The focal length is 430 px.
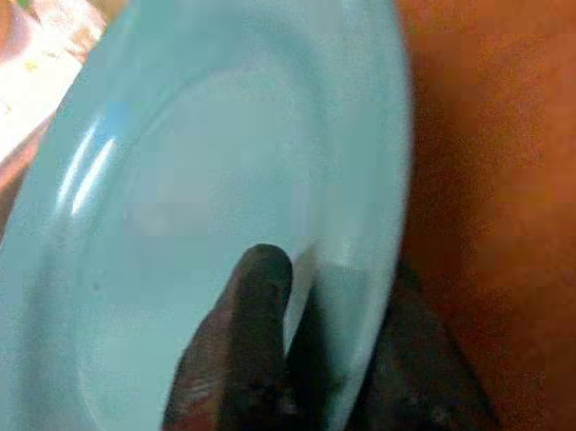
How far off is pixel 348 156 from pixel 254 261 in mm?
27

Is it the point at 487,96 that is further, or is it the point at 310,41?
the point at 487,96

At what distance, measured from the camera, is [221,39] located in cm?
15.9

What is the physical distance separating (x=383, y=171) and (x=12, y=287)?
0.207 metres

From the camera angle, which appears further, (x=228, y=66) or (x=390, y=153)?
(x=228, y=66)

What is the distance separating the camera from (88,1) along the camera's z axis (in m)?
0.354

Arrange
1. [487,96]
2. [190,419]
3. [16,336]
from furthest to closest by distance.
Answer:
[16,336] > [487,96] > [190,419]

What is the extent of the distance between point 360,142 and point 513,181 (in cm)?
7.0

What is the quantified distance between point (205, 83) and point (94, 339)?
0.116m

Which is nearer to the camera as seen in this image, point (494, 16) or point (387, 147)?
point (387, 147)

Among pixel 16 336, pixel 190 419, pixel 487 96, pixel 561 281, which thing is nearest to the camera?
pixel 190 419

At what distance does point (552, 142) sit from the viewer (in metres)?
0.122

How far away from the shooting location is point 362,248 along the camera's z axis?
0.221 ft

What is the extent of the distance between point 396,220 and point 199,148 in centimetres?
11.4

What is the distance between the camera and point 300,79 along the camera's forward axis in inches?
4.66

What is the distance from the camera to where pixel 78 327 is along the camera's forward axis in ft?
0.623

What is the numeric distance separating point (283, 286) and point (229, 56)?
108 mm

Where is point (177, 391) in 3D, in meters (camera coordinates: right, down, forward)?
(-0.016, 0.026, 0.062)

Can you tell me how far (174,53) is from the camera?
0.598 ft

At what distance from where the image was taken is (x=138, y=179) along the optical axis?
0.634ft

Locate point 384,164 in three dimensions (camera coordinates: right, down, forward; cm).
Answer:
(1.5, -0.8, 6.8)

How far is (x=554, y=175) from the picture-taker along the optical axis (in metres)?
0.117

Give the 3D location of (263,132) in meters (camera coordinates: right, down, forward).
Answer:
(-0.008, -0.026, 0.135)
